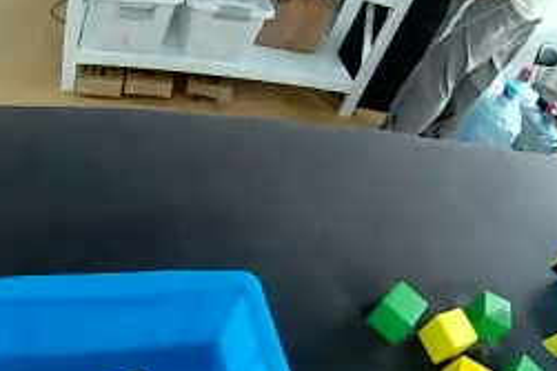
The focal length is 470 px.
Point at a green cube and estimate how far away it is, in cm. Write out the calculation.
Pixel: (398, 314)
Edges: (379, 333), (418, 293)
Size in the image = √((418 - 379)² + (333 - 293)²) = 56 px
Physical size ≈ 4.3 cm
Depth = focal length × physical size / size in the image = 470 × 4.3 / 56 = 36.1 cm
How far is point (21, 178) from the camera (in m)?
0.305
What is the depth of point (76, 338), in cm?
23.4
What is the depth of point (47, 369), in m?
0.228
